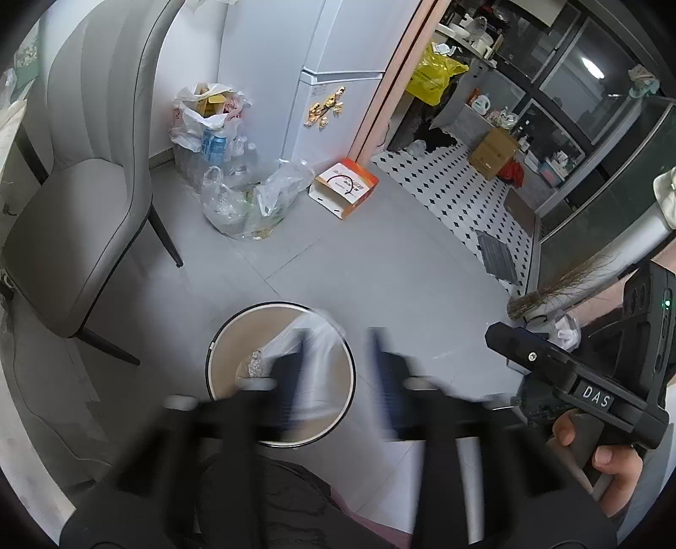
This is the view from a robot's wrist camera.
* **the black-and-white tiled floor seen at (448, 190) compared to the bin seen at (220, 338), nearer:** the bin
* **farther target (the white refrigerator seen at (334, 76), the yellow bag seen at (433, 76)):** the yellow bag
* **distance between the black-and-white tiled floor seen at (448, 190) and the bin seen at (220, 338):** 164.3 cm
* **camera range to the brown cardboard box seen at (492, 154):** 177.2 cm
